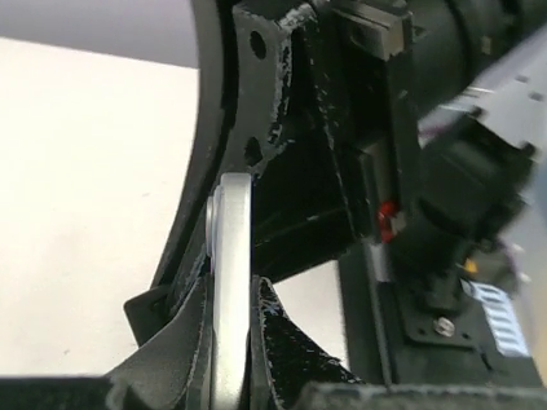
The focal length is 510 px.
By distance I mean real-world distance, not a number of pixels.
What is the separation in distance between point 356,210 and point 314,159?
0.088ft

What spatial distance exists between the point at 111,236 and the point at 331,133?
0.318 meters

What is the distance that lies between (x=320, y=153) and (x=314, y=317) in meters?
0.278

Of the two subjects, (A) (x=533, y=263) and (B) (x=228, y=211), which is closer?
(B) (x=228, y=211)

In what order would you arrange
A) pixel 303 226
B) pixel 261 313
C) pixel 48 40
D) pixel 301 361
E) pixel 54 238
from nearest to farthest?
pixel 301 361, pixel 261 313, pixel 303 226, pixel 54 238, pixel 48 40

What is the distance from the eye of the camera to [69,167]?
46.9 centimetres

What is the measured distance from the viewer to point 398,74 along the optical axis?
0.141 meters

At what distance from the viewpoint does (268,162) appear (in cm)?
17.1

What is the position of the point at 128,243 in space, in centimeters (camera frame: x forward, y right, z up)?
(42.8, -12.5, -3.3)

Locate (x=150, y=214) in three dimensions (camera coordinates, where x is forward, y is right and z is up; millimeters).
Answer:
(453, -111, -8)

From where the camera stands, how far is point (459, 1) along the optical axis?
0.161 metres

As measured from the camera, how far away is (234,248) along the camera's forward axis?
0.389 ft

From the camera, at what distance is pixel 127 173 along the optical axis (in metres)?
0.480

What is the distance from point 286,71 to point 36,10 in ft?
1.986

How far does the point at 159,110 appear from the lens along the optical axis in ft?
1.806

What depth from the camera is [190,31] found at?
0.650m

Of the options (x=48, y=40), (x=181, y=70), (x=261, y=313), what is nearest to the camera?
(x=261, y=313)

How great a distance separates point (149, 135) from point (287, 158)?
38.1 centimetres

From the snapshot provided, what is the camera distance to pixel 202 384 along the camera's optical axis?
0.242 ft

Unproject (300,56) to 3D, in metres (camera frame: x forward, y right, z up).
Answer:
(0.149, 0.008, 0.043)

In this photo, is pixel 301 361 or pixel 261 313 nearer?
pixel 301 361

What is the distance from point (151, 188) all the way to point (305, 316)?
18.7cm

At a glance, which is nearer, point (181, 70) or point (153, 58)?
point (181, 70)
